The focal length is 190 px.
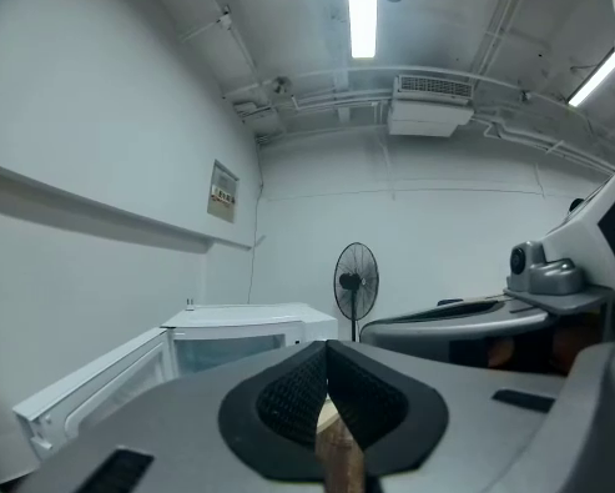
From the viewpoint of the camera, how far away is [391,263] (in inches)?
79.83

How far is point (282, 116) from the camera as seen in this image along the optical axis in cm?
216.5

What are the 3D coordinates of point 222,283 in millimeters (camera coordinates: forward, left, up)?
(1879, 893, -392)

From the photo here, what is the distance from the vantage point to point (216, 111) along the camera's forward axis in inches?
63.43

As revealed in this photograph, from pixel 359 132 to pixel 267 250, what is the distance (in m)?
2.065

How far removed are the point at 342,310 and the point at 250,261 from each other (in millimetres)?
1289

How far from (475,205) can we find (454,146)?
2.964ft

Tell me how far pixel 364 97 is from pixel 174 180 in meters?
2.184

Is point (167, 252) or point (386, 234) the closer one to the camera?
point (167, 252)

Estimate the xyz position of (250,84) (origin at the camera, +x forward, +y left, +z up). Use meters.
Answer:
(1.601, 0.636, 1.725)

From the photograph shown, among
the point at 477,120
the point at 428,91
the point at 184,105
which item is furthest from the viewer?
the point at 477,120

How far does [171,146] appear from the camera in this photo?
45.86 inches

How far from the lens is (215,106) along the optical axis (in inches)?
62.00

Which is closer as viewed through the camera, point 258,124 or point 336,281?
point 336,281

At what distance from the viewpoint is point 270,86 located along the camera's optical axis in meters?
1.648

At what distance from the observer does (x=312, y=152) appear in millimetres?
2469

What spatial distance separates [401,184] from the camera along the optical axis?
214.3 centimetres
